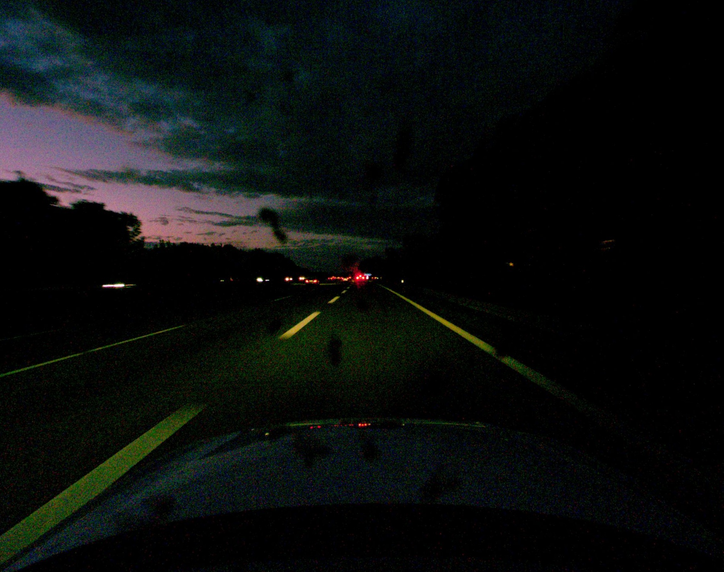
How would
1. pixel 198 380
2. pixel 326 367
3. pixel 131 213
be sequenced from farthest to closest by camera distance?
pixel 131 213 > pixel 326 367 > pixel 198 380

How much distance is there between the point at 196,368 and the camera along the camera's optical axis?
6.48 m

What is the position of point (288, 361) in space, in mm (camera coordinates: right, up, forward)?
(-1334, -1359, 6885)

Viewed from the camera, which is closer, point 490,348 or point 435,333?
point 490,348

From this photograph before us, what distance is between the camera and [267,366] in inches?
258

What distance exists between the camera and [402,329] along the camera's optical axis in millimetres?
10439

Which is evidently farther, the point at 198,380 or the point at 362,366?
the point at 362,366

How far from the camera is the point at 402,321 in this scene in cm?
1245

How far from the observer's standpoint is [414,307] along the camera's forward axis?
17629 mm

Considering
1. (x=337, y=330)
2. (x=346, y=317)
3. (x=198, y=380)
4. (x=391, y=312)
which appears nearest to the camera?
(x=198, y=380)

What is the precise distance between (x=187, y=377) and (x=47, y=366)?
2986mm

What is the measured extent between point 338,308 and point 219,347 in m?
9.95

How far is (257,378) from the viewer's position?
5732 millimetres

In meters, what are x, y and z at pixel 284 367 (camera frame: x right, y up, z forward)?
(-1.32, -1.37, 6.43)

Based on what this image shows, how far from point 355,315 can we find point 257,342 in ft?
19.4

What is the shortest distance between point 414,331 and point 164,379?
6.20m

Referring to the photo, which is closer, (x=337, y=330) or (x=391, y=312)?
(x=337, y=330)

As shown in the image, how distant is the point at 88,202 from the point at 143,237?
46.6ft

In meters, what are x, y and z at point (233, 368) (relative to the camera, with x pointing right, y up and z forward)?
(-2.17, -1.37, 6.40)

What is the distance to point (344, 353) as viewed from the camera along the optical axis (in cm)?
744

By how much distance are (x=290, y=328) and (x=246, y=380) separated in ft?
17.8

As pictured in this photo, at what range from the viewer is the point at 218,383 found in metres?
5.54

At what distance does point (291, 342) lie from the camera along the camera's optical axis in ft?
28.5
